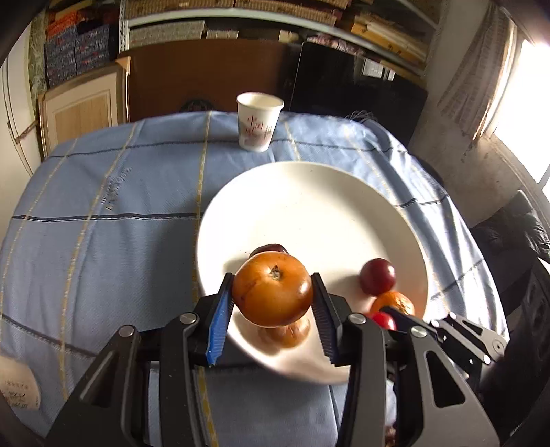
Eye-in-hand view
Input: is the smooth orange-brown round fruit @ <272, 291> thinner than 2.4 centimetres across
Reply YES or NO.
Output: NO
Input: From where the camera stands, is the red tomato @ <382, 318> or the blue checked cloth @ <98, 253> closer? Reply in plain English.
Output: The red tomato is closer.
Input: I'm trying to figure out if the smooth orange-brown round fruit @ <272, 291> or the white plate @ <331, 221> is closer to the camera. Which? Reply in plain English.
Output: The smooth orange-brown round fruit sits closer.
